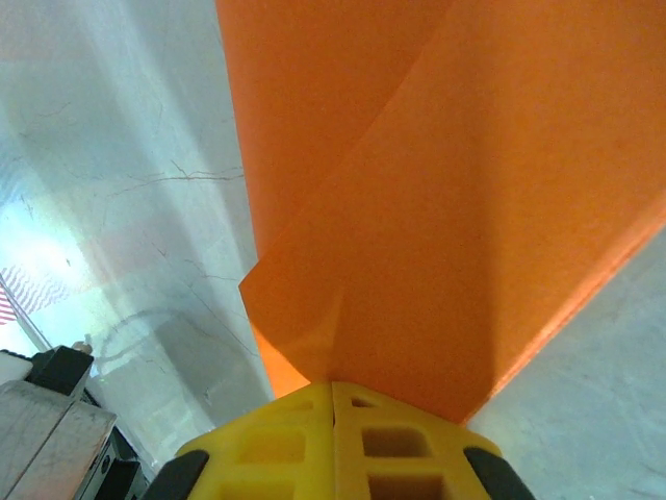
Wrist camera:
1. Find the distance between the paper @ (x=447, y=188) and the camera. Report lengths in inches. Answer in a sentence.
I'd estimate 2 inches.
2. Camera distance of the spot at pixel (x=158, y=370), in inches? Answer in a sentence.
The depth is 7 inches.
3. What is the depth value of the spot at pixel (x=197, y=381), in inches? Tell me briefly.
Roughly 6 inches from the viewpoint.
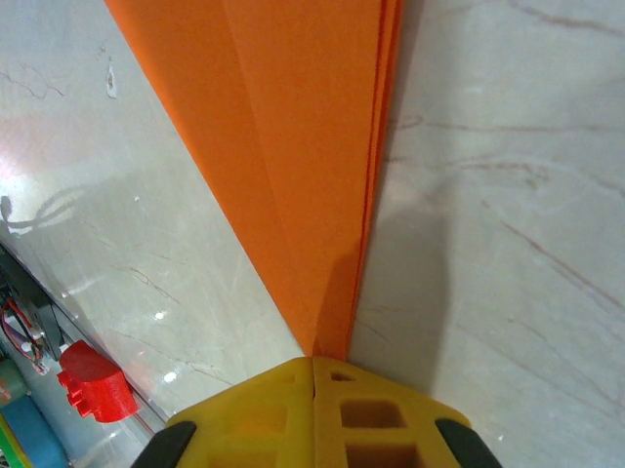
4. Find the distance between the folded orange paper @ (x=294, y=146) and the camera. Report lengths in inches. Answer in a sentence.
I'd estimate 3 inches.
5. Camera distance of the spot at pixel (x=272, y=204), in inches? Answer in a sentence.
The depth is 3 inches.
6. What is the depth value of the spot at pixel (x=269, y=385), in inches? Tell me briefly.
Roughly 3 inches from the viewpoint.
